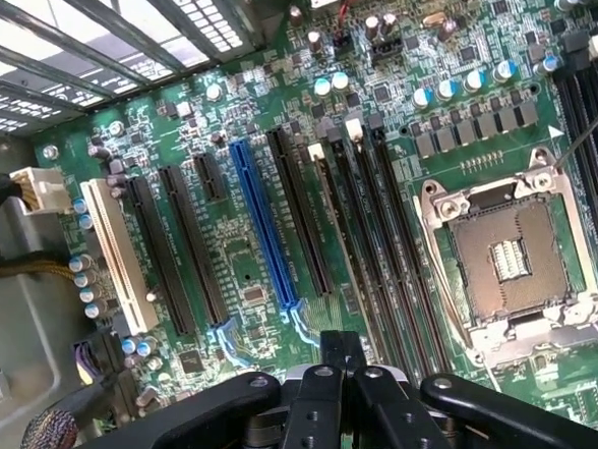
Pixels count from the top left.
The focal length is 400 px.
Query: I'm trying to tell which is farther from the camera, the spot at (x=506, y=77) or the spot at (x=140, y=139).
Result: The spot at (x=140, y=139) is the farther one.
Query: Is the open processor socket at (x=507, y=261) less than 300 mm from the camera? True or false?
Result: true
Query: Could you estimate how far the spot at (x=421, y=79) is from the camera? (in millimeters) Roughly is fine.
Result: I'd say 202 mm.
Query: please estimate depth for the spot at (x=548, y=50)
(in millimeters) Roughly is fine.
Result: I'd say 193 mm.
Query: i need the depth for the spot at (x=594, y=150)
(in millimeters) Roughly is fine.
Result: Its depth is about 194 mm.
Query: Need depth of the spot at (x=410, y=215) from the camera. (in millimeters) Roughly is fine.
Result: It's 208 mm away.
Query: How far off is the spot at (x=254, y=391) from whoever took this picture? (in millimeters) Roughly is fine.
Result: Somewhere near 100 mm.
